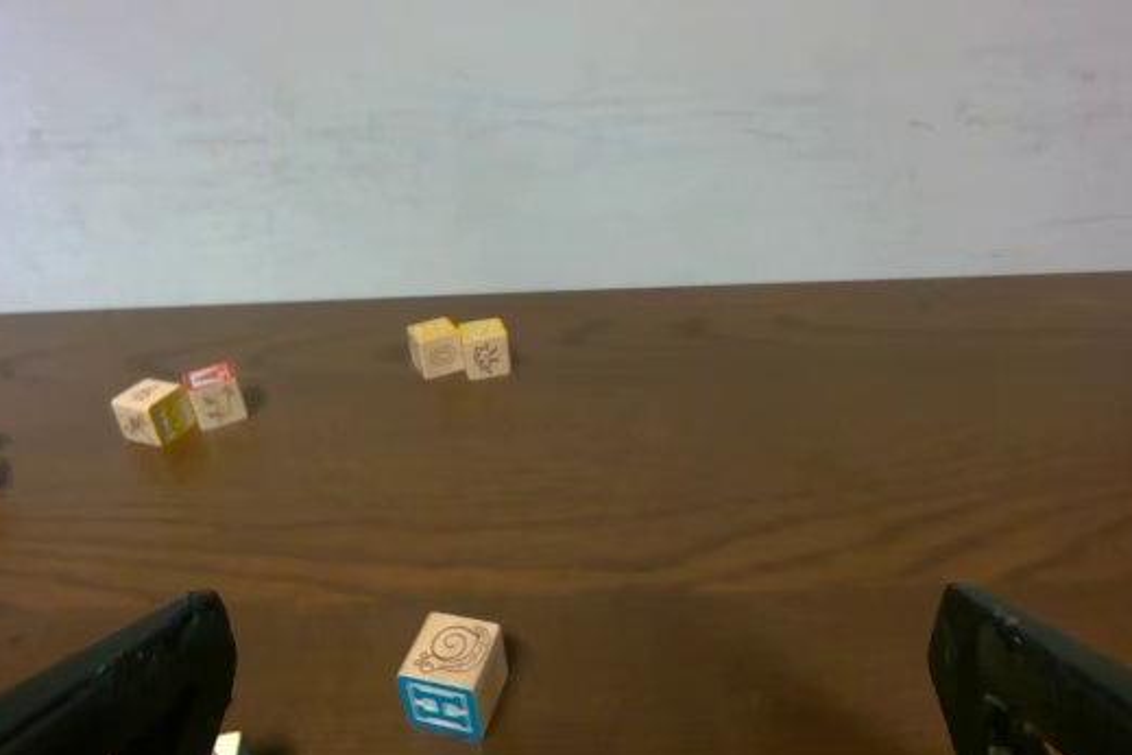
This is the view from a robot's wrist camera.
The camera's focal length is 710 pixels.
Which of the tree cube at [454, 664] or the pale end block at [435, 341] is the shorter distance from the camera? Pretty sure it's the tree cube.
